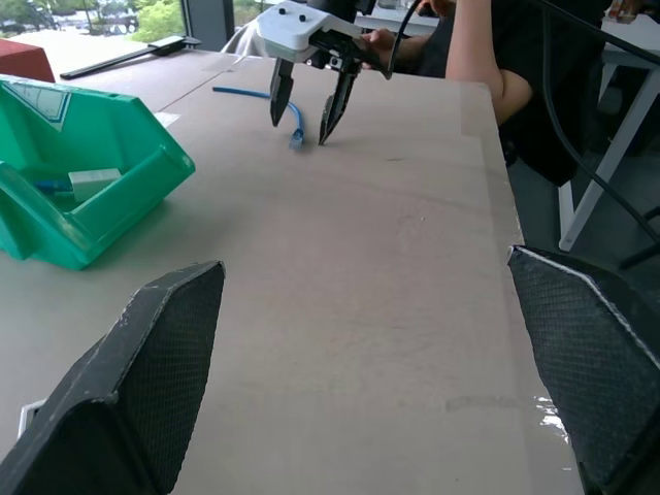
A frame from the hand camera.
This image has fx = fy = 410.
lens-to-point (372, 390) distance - 0.202 metres.
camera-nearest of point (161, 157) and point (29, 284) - Point (29, 284).
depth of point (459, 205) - 0.339 metres.
